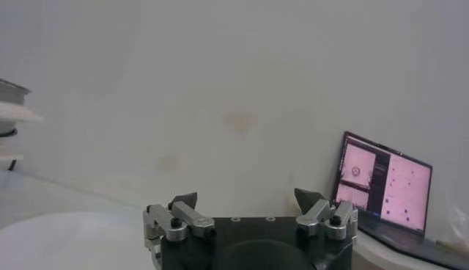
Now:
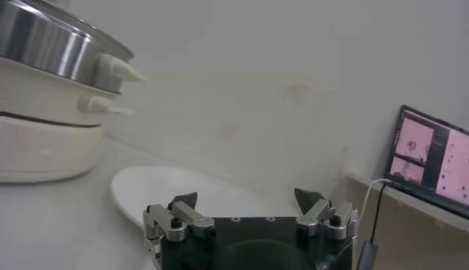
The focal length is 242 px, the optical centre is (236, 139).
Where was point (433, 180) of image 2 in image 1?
[377, 205]
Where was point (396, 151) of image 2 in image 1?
[341, 177]
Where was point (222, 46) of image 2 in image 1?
[158, 76]
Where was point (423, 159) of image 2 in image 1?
[367, 184]
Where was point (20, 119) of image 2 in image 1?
out of view
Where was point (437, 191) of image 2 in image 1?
[382, 216]
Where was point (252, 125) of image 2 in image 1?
[193, 157]
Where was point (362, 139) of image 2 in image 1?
[307, 166]
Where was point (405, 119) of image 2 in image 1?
[348, 146]
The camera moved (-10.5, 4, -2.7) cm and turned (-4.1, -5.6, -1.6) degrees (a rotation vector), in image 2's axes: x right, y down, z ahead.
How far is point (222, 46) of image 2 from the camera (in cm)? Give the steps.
In image 1: (158, 76)
Lens distortion: small
Corrected for the turn = (158, 76) rotated by (4.1, 5.6, 1.6) degrees = (184, 57)
Disparity in x = 184 - 222 = -38 px
Pixels from centre = 184 - 236 = -52 px
Depth = (focal length * move right - pixels from centre * move ahead) / disparity = (242 * (-10.5) - (-52) * (-2.7)) / (-38) = (-2541 - 140.4) / (-38) = -2681.4 / (-38) = 70.6 cm
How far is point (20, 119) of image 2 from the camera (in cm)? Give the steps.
In image 1: out of view, so can't triangulate
Depth by eye ≈ 28.5 cm
